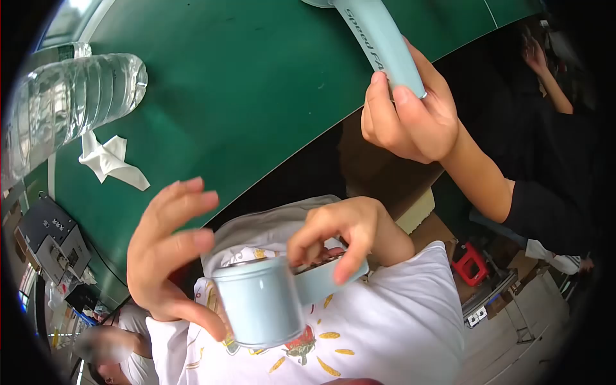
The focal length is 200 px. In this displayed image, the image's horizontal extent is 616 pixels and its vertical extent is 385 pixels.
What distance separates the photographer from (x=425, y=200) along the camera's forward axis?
0.882 m

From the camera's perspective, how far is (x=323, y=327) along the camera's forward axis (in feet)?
0.541

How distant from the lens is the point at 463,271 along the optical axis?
1654mm

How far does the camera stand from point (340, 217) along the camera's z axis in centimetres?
17.9

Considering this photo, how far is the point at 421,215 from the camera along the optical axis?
0.919 m

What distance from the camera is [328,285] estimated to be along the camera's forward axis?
15.2 centimetres

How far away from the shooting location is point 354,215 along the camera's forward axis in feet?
0.611

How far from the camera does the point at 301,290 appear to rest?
134 mm

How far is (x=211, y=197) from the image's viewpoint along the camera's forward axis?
11.5 cm

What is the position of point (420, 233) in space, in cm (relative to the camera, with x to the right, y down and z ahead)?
(67.1, 27.2, 96.3)

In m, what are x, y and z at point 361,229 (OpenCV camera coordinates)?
(0.056, 0.041, 0.182)

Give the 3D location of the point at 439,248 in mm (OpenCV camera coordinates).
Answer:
(231, 105, 263)
